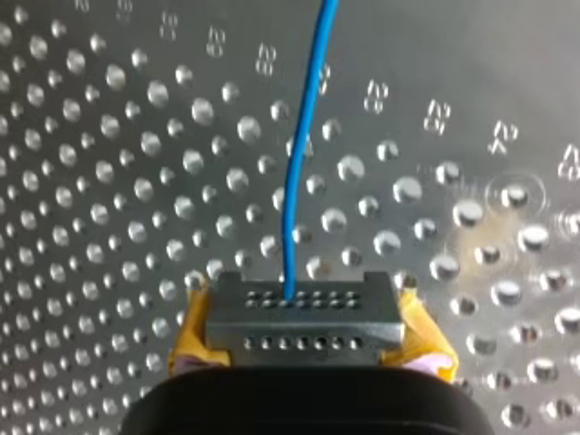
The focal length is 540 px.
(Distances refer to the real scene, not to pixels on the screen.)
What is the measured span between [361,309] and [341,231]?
0.076m

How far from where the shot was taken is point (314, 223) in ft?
0.633

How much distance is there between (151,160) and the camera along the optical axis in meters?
0.216

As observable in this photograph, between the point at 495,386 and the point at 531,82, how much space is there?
98 millimetres

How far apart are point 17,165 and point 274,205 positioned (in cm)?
12.9

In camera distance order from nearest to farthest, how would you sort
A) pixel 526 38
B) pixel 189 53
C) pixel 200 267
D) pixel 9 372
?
pixel 526 38 → pixel 189 53 → pixel 200 267 → pixel 9 372

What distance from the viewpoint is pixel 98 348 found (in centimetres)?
26.4

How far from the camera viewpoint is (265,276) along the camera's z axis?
0.683 feet

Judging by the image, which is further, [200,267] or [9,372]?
[9,372]

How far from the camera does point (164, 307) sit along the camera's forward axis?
23.5cm

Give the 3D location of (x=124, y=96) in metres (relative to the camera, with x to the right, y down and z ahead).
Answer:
(-0.064, -0.046, 0.213)

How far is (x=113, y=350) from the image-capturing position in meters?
0.257

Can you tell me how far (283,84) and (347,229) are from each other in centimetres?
5.3

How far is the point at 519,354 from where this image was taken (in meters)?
0.174

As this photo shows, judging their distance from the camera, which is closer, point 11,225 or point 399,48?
point 399,48

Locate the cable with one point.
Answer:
(296, 164)

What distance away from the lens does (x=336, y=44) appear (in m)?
0.173

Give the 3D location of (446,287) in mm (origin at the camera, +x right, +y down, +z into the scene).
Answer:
(52, 23, 179)
